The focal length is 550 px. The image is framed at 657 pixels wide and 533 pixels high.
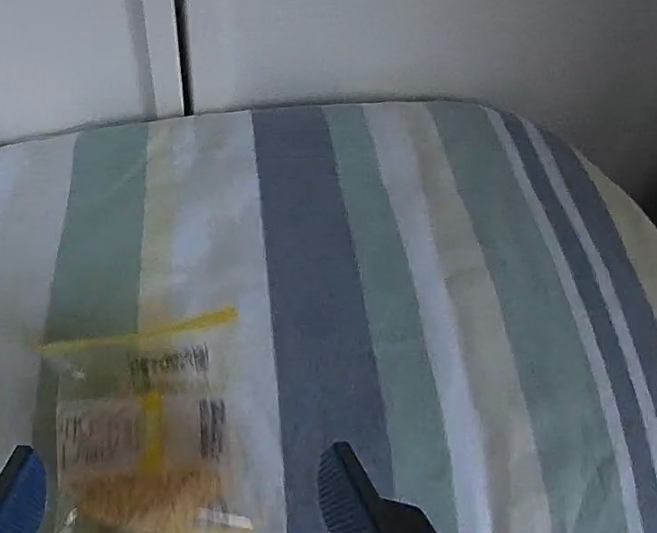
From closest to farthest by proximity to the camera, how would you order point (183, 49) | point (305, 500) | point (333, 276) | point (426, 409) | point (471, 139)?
point (305, 500) → point (426, 409) → point (333, 276) → point (183, 49) → point (471, 139)

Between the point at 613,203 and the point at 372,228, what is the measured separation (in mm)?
128

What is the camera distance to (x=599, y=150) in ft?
1.110

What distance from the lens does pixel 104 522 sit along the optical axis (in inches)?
4.42

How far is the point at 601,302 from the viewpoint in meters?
0.199

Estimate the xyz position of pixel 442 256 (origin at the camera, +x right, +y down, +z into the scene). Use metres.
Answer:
(0.042, -0.004, 0.198)

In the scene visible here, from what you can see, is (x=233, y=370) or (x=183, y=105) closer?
(x=233, y=370)

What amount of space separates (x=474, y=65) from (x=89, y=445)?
24.2 centimetres

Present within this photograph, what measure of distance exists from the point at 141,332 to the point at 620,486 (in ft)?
0.545

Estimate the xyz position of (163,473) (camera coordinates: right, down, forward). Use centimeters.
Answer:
(-3.6, 4.8, 11.6)

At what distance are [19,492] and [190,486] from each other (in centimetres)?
4.2

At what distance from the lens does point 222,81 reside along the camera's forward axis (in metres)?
0.229

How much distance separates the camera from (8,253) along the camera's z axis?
170mm

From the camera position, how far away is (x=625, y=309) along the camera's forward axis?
0.657 ft

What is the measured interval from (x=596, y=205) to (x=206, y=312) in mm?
181

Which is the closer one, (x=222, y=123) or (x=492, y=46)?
(x=222, y=123)

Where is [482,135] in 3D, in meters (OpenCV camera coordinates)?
(0.073, -0.060, 0.244)

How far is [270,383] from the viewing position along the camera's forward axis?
0.521ft

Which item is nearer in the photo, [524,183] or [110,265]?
[110,265]

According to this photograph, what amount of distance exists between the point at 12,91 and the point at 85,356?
0.414 feet

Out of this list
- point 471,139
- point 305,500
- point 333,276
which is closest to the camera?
point 305,500

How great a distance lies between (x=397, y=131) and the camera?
23.5 cm

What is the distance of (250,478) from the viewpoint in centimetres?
14.1
